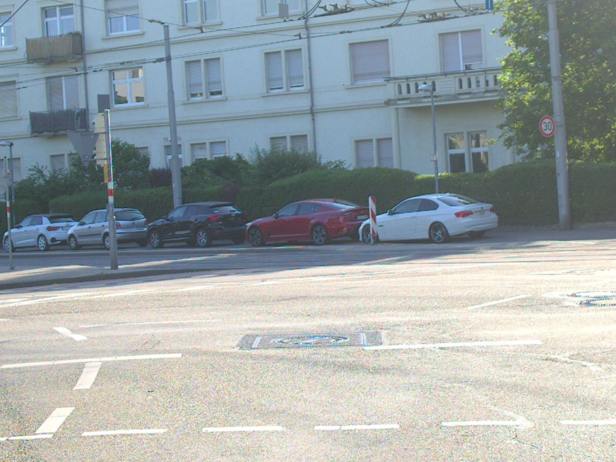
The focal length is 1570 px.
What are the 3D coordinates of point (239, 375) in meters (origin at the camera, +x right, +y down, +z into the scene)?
(-0.53, 1.10, 12.03)

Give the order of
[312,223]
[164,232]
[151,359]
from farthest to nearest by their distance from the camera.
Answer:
[164,232] → [312,223] → [151,359]

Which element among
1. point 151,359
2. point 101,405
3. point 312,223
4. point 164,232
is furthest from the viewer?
point 164,232

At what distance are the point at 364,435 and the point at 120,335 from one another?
21.4 feet

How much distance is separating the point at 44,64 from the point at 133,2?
20.0ft

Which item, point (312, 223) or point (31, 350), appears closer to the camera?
point (31, 350)

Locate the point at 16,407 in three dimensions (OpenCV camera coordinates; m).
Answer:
(-2.02, 1.21, 10.85)

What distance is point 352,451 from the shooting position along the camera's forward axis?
8.78 meters

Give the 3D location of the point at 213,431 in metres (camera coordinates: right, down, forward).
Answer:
(-0.57, 1.20, 9.48)

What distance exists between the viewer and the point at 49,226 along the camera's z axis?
6043cm

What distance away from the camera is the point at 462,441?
9.00 metres

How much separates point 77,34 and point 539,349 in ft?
218

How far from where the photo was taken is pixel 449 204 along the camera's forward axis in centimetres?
4477

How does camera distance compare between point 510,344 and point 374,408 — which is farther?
point 510,344

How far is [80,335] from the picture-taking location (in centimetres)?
1571

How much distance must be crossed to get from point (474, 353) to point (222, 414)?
3.43 m

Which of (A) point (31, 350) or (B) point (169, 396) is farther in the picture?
(A) point (31, 350)

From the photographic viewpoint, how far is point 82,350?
561 inches

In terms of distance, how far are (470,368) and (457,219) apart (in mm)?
32745

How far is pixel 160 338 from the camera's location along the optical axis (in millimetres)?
14784

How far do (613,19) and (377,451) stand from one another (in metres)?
41.3

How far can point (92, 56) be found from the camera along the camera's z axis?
255 feet

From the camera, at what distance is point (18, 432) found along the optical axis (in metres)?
9.77
